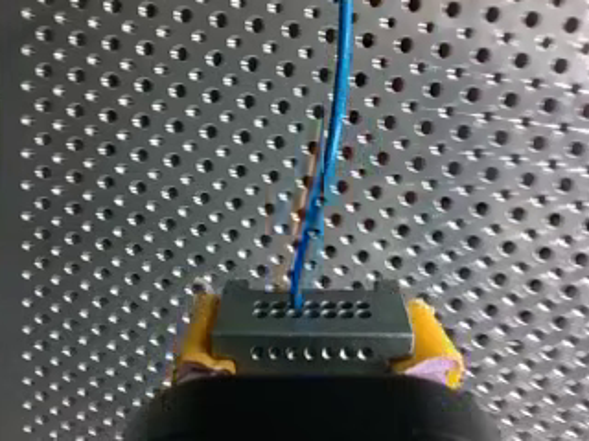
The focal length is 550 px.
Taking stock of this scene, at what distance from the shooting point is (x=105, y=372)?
376 millimetres

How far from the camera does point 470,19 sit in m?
0.286

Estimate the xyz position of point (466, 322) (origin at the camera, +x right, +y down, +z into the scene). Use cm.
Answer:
(10.4, 6.2, 33.4)

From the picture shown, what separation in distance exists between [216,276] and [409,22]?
7.28 inches

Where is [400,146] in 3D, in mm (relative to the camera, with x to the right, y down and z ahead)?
(59, -42, 311)

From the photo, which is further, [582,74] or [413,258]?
[413,258]

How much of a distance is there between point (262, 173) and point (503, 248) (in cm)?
14.6

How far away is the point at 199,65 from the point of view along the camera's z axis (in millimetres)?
313

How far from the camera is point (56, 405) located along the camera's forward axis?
38.9 centimetres

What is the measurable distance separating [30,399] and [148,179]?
0.188m

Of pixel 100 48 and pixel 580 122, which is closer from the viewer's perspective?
pixel 580 122

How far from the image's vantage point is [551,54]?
0.285m

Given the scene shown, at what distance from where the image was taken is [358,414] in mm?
76

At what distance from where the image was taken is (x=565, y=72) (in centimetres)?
28.7

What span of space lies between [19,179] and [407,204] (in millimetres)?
237

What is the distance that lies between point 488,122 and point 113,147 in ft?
0.713

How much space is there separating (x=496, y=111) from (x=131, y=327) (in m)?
0.259

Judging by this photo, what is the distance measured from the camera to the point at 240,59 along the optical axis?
0.308 meters

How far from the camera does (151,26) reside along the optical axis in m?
0.311

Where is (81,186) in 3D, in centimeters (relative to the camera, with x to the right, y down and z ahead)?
(-13.0, -2.1, 34.2)
